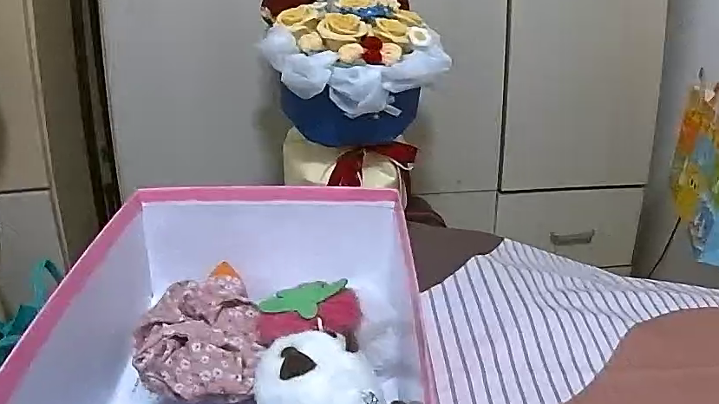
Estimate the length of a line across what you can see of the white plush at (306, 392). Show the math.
Real size ≈ 6.6 cm
Edges: (254, 392), (378, 392)
Size in the image = 378 - 254 = 124 px
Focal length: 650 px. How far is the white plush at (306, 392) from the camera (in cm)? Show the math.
Distance from the camera = focal length * real size / size in the image = 650 * 6.6 / 124 = 34.6 cm
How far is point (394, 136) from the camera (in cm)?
89.8
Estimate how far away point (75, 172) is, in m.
1.228
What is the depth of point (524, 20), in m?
1.046
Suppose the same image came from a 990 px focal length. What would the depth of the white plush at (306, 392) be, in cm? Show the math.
Distance from the camera = focal length * real size / size in the image = 990 * 6.6 / 124 = 52.7 cm
